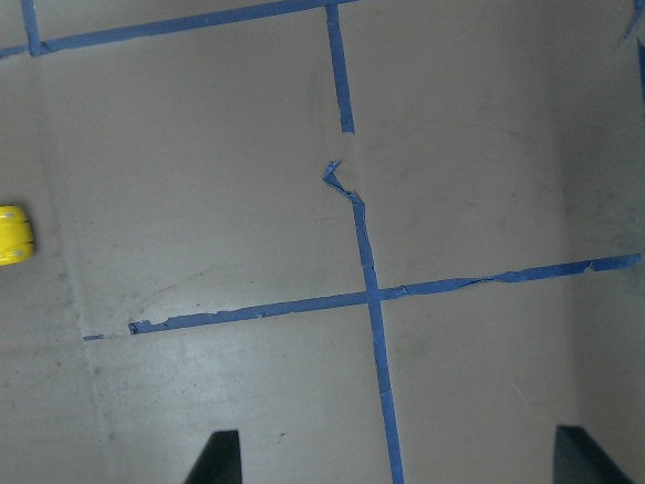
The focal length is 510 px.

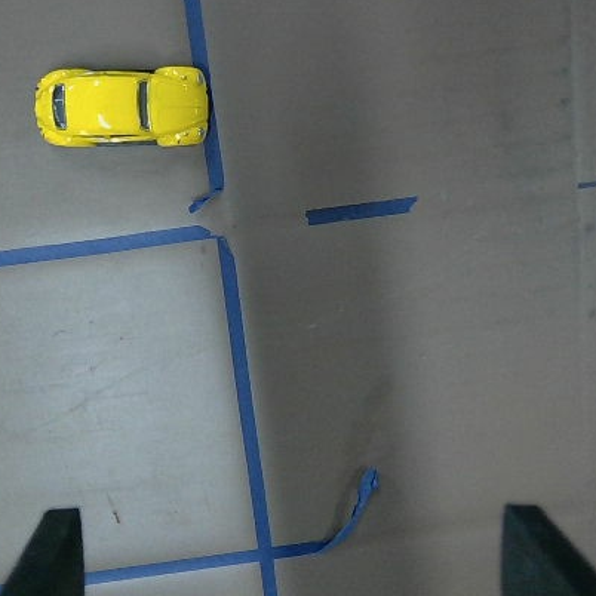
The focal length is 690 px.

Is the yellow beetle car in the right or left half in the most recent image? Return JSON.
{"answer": "left"}
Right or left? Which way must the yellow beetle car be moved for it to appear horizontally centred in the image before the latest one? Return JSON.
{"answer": "right"}
